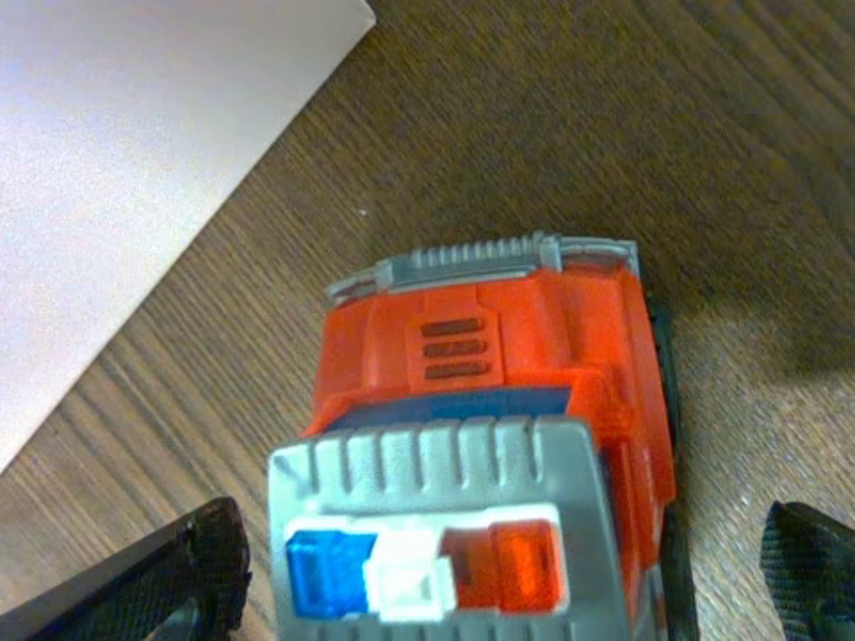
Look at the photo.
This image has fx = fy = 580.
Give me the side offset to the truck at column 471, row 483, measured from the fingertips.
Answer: 0.4cm left
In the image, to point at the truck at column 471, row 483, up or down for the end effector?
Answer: up
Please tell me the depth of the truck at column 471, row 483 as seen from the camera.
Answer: 6.2cm
